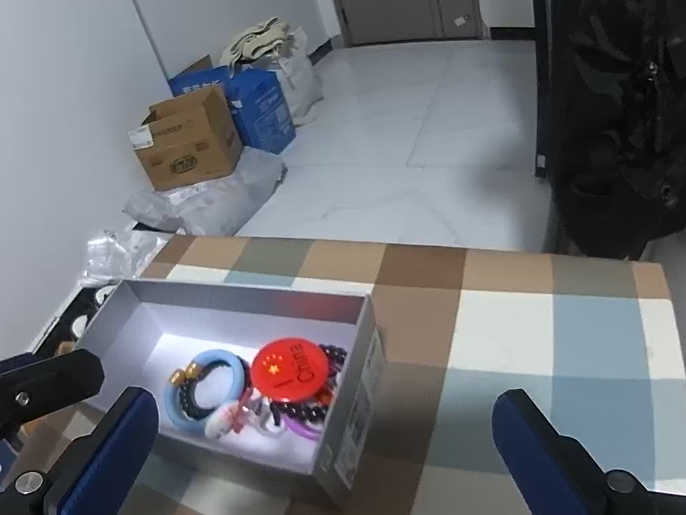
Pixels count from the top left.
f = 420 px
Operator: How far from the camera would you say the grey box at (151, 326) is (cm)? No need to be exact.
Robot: 30 centimetres
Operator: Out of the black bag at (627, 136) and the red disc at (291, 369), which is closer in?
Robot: the red disc
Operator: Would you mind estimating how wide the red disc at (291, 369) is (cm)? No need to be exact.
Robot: 4 centimetres
